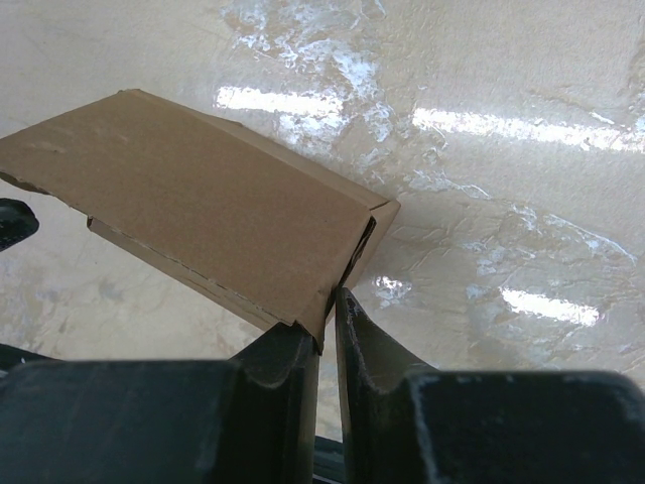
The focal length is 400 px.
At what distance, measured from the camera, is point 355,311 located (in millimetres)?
116

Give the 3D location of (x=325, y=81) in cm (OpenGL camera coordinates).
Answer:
(-0.3, 9.8, -23.2)

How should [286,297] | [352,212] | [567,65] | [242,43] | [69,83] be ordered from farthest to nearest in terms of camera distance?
[69,83] > [242,43] > [567,65] > [352,212] > [286,297]

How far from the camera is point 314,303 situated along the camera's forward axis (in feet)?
0.38

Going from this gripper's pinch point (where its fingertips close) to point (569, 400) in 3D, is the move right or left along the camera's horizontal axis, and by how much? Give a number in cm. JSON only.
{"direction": "right", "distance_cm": 2.1}

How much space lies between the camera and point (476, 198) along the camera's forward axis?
0.22 m

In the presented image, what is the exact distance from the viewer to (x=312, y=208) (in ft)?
0.45

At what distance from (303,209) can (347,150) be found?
11.1 cm

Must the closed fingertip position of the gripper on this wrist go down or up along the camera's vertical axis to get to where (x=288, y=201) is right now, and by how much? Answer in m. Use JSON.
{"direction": "up", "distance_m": 0.034}

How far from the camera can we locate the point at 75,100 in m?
0.28

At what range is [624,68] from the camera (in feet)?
0.64

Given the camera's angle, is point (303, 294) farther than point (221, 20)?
No

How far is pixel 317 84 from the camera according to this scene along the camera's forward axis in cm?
23.3

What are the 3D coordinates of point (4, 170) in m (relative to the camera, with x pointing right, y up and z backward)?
(-0.095, 0.023, -0.115)

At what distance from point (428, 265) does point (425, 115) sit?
0.282ft

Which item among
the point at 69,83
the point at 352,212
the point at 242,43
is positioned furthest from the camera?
the point at 69,83

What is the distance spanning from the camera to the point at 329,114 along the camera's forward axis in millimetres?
235

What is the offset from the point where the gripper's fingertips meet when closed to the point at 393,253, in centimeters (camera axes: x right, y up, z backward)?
(3.9, 1.5, -9.0)

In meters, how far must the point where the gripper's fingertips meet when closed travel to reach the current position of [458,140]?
0.13

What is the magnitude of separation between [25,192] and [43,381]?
0.35 meters

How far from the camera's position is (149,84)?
0.26 m

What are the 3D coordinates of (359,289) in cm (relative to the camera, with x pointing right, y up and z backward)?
(1.8, -2.6, -24.9)

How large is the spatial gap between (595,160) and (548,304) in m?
0.08

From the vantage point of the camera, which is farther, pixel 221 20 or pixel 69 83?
pixel 69 83

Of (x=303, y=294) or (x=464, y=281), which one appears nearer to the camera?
(x=303, y=294)

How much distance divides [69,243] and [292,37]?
0.23 m

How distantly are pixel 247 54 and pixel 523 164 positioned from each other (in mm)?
174
